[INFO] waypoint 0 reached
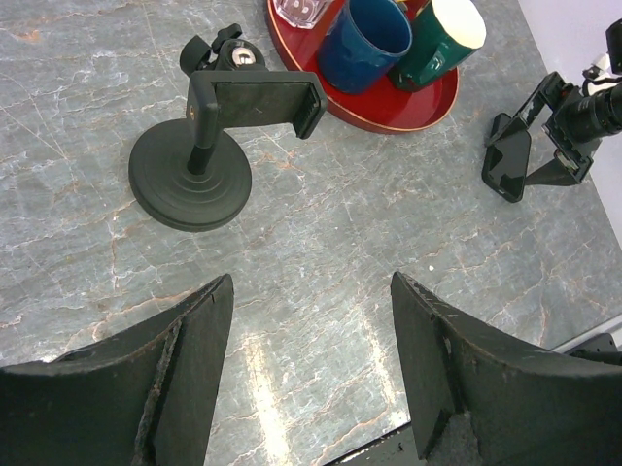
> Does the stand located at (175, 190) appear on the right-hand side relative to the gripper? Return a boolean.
false
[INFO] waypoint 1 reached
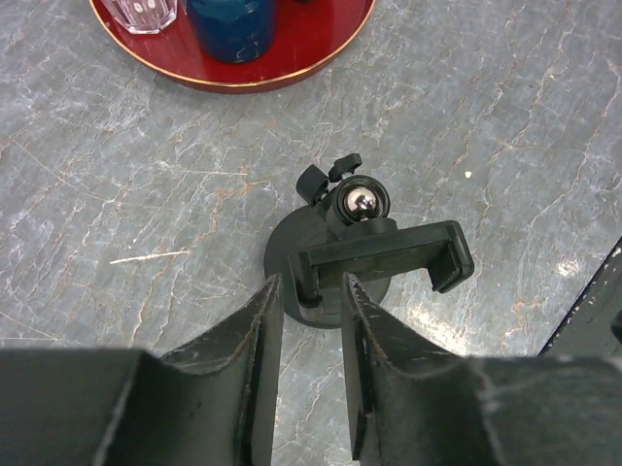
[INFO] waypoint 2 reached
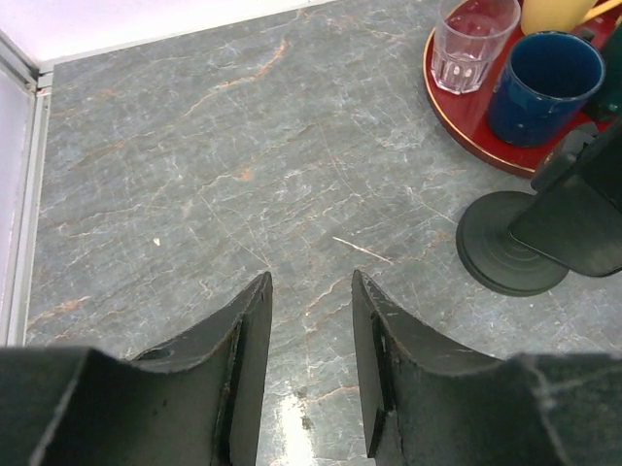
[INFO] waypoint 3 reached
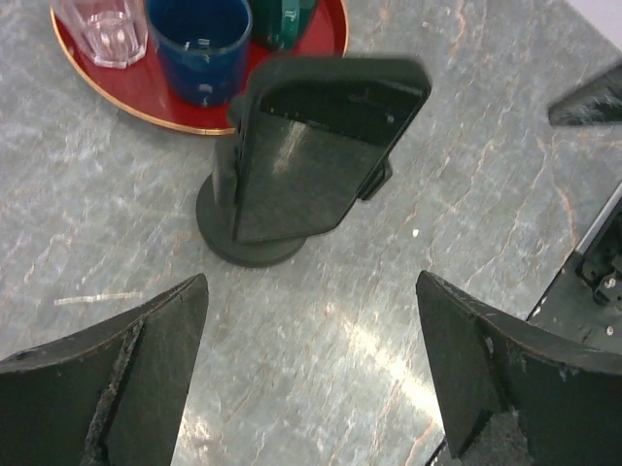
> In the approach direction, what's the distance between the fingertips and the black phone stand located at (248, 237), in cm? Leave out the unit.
7.8
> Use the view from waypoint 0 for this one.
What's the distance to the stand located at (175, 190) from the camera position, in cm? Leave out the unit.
33.9
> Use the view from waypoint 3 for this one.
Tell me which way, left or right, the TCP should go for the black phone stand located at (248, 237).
left
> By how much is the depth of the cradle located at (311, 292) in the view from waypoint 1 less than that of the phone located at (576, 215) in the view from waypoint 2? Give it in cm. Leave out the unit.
8.5
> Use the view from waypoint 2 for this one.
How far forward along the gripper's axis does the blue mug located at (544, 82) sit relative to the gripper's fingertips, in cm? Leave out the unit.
31.6
